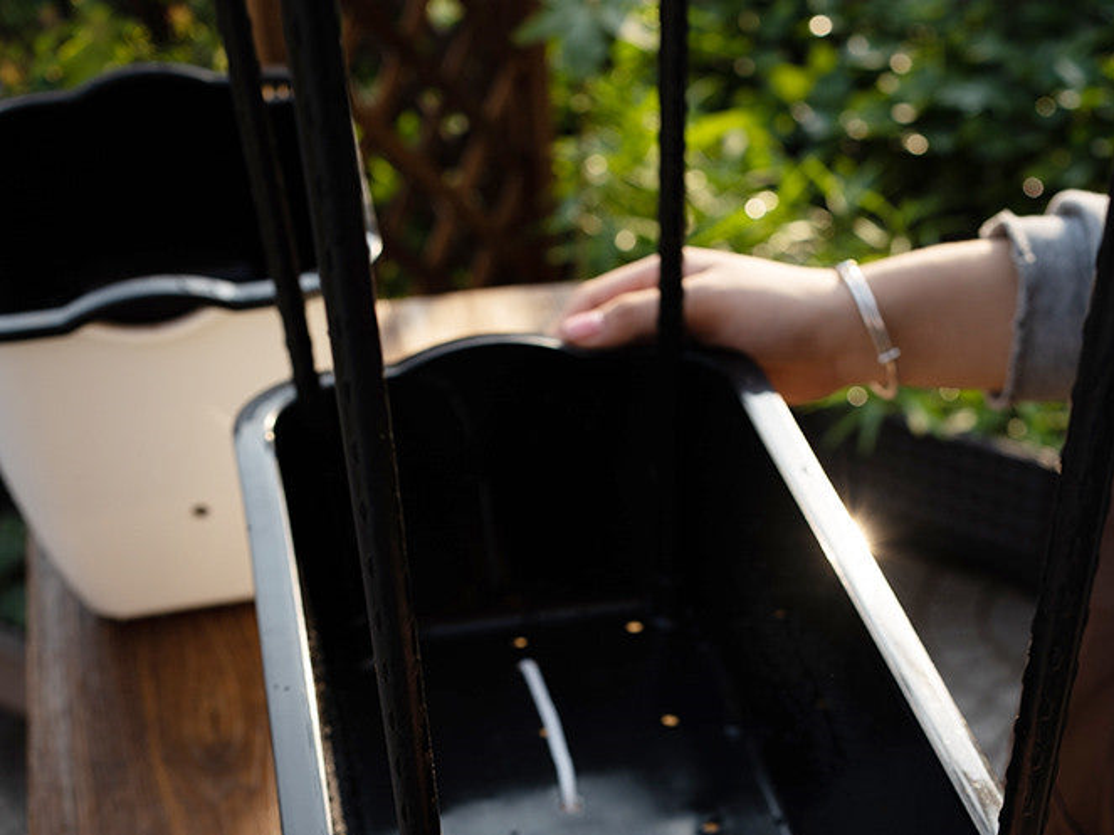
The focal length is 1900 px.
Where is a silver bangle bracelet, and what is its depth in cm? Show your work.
Pixel: (872, 326)
Edges: (849, 259), (894, 393)
Apparent span = sqrt((894 - 849)^2 + (393 - 259)^2) = 141 px
Physical span ≈ 5.6 cm
Depth = focal length * physical span / apparent span = 1900 * 5.6 / 141 = 75.5 cm
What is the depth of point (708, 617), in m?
0.808
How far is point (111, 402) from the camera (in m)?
0.772
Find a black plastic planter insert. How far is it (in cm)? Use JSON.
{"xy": [593, 755], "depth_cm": 75.5}
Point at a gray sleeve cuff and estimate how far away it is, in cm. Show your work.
Pixel: (1049, 291)
Edges: (1035, 399), (1062, 194)
Apparent span = sqrt((1062 - 1035)^2 + (399 - 194)^2) = 207 px
Physical span ≈ 7.9 cm
Depth = focal length * physical span / apparent span = 1900 * 7.9 / 207 = 72.5 cm
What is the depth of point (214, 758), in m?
0.791
